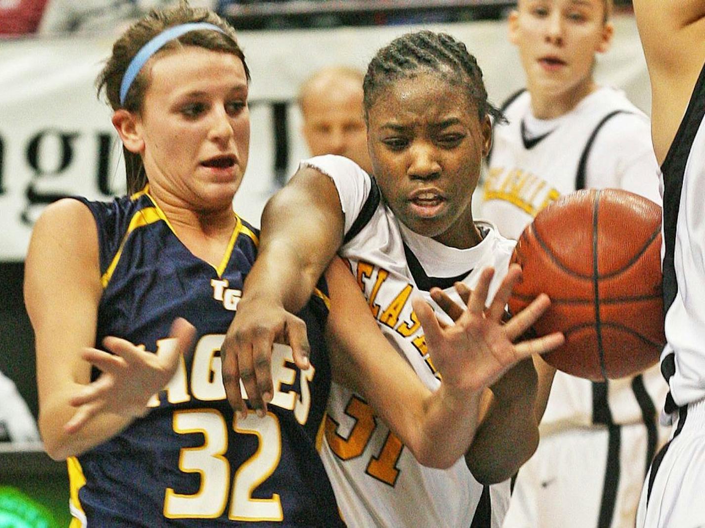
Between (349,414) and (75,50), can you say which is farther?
(75,50)

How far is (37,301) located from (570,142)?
4545mm

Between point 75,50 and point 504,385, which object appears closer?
point 504,385

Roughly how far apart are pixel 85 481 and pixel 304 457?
486 mm

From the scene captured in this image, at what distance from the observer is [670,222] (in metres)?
4.34

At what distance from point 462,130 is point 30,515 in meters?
4.27

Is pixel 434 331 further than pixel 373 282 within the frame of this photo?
No

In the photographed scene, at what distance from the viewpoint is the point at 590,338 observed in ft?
14.8

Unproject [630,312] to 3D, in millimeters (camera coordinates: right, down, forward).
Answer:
(587, 102, 4517)

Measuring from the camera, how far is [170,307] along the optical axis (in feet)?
15.2

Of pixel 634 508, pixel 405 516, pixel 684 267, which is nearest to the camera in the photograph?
pixel 684 267

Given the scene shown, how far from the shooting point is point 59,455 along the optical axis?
14.5 feet

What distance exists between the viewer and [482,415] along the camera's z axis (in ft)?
16.1

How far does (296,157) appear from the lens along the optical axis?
9297mm

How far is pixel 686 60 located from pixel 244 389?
1.16 metres

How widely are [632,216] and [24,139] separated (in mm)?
5113

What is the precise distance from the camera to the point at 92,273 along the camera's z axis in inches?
182

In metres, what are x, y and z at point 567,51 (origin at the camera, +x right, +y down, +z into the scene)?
(0.89, -0.88, 8.88)

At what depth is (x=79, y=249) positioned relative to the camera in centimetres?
463

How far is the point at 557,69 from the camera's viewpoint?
8880 mm

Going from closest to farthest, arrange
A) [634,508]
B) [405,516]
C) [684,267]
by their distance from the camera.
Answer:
[684,267] < [405,516] < [634,508]

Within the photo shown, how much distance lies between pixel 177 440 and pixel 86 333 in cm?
30

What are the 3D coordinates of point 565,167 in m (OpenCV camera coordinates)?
(0.86, -0.39, 8.71)
